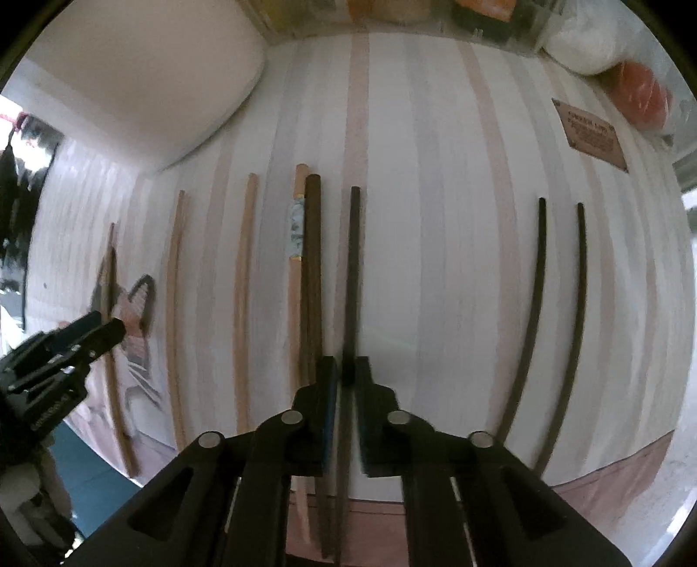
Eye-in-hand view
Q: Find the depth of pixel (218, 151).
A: 0.146 meters
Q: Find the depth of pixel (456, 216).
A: 0.126 meters
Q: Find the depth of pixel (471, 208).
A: 0.126 meters
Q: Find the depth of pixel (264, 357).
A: 0.135 meters
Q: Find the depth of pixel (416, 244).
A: 0.129 meters
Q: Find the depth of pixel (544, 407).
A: 0.114 meters
